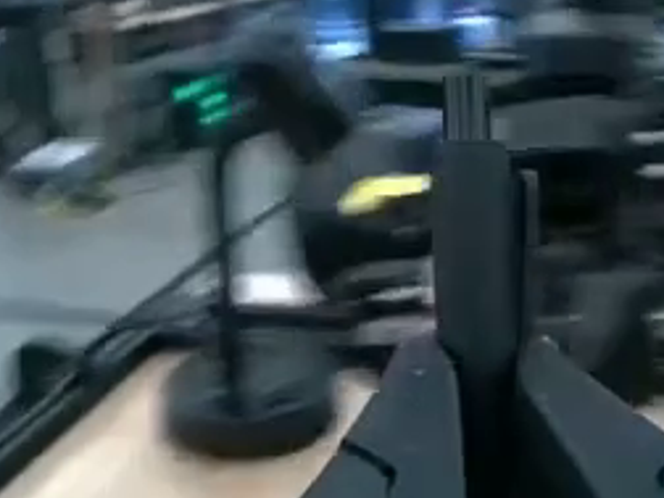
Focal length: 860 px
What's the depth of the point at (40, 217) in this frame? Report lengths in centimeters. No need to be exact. 401 cm
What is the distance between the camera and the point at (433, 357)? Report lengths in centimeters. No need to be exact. 10 cm
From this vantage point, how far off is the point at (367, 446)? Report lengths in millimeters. 76 mm
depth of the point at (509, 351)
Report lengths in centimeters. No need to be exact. 10 cm
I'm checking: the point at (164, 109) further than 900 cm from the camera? nope
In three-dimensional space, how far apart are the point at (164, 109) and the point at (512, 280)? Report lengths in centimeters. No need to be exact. 467 cm
